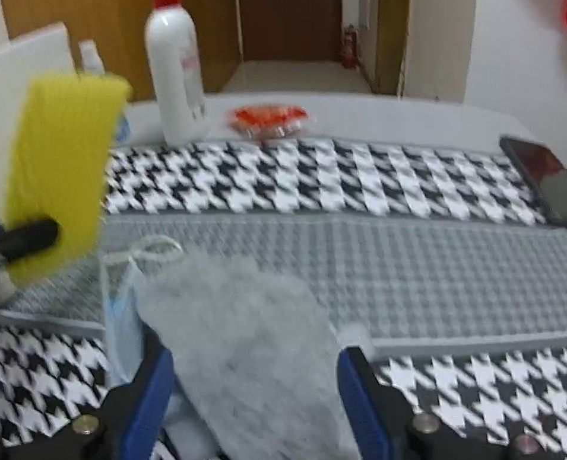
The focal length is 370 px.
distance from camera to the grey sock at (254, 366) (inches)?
6.0 inches.
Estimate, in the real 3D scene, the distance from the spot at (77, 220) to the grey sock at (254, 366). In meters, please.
0.123 meters.
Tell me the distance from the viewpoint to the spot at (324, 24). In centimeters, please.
328.2 centimeters.
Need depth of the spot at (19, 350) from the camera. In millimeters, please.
174 millimeters.
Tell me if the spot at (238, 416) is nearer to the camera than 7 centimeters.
No.
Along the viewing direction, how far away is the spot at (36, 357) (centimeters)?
17.1 centimeters.
